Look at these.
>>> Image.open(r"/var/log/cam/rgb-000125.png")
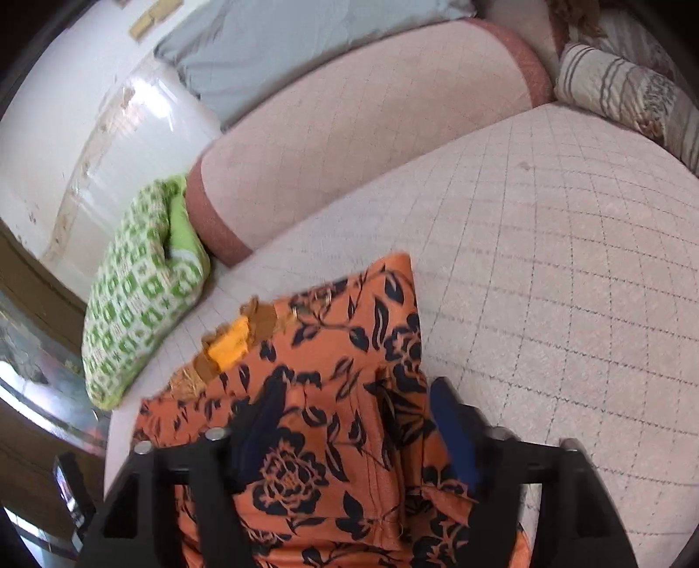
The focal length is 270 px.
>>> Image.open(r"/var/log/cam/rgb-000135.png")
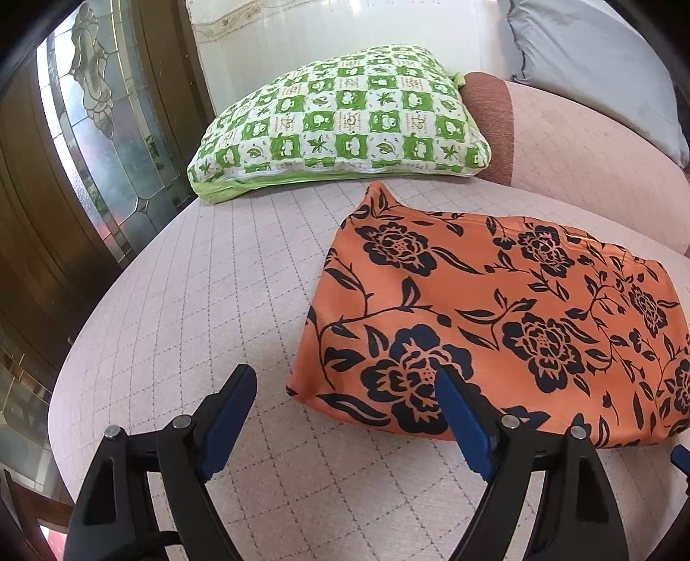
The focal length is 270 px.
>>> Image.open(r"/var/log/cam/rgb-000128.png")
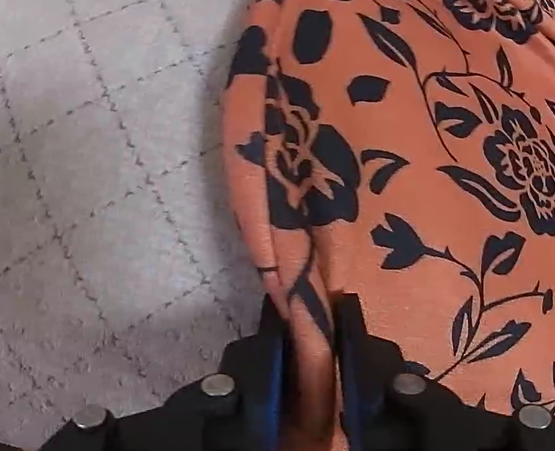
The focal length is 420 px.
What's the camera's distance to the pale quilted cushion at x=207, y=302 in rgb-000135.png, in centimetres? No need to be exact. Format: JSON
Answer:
{"value_cm": 26}
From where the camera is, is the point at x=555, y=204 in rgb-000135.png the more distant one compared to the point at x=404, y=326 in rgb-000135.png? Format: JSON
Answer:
{"value": true}
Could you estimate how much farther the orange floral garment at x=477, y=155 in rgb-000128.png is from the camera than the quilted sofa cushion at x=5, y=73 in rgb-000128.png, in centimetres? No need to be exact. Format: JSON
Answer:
{"value_cm": 5}
